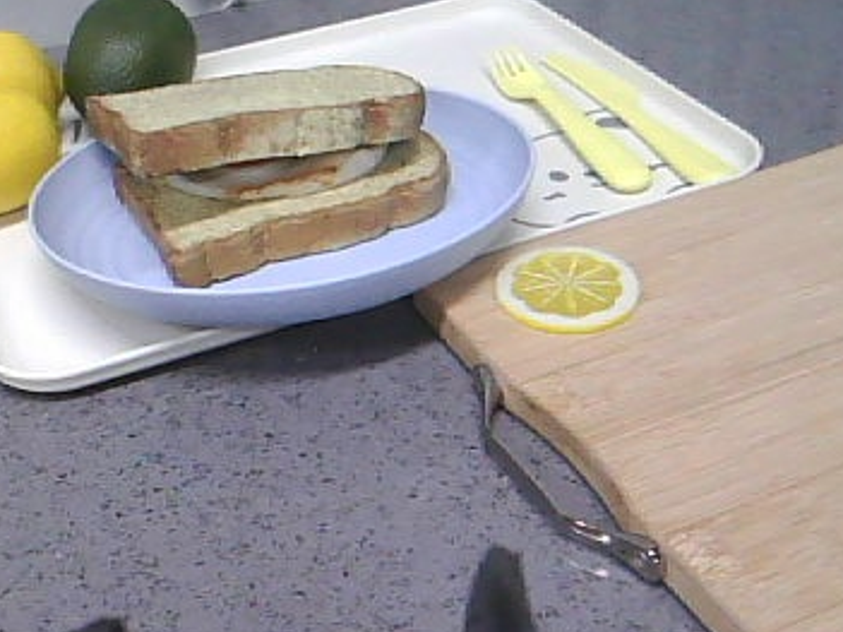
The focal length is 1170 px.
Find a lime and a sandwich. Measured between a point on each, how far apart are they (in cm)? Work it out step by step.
Lime: at (133, 37), depth ≈ 60.4 cm
Sandwich: at (250, 169), depth ≈ 51.5 cm
Difference across the image ≈ 10.9 cm
Depth difference = 60.4 - 51.5 = 8.9 cm
Total distance = √(difference across the image² + depth difference²) = √(10.9² + 8.9²) = 14.1 cm
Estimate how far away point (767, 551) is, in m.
0.37
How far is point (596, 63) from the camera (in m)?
0.66
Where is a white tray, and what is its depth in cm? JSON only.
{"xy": [46, 337], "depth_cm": 50.3}
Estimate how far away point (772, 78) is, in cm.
64.5
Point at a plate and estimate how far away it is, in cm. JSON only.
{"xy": [102, 251], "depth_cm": 53.7}
